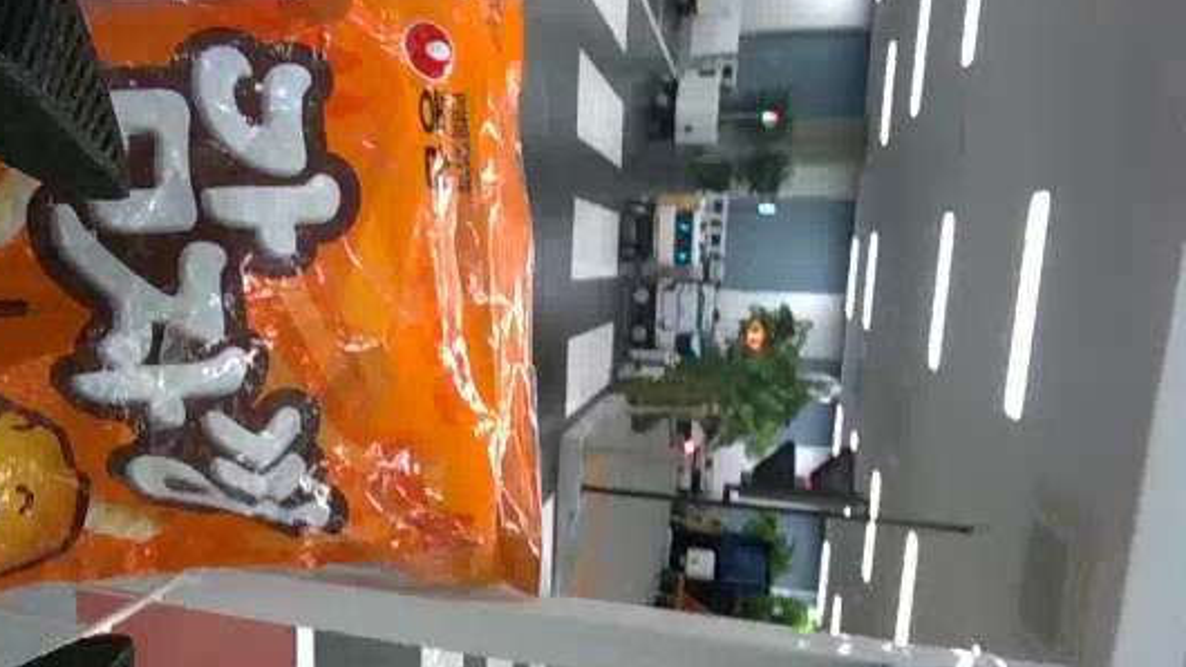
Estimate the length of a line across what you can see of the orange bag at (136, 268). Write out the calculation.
True span ≈ 14.0 cm
Opposite edges: (124, 5), (151, 572)
Span in pixels = √((151 - 124)² + (572 - 5)²) = 568 px
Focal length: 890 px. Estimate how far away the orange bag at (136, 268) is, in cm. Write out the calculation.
Distance = focal length · true span / span in pixels = 890 · 14.0 / 568 = 21.9 cm
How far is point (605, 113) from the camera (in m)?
6.35
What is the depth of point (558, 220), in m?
5.37
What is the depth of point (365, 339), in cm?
20.9
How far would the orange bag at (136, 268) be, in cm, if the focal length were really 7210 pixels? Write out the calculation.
Distance = focal length · true span / span in pixels = 7210 · 14.0 / 568 = 177.7 cm
